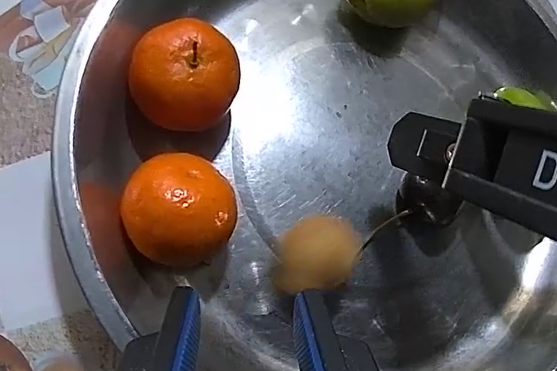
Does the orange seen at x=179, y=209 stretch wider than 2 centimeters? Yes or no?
yes

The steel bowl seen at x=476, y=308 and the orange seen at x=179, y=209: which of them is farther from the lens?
the steel bowl

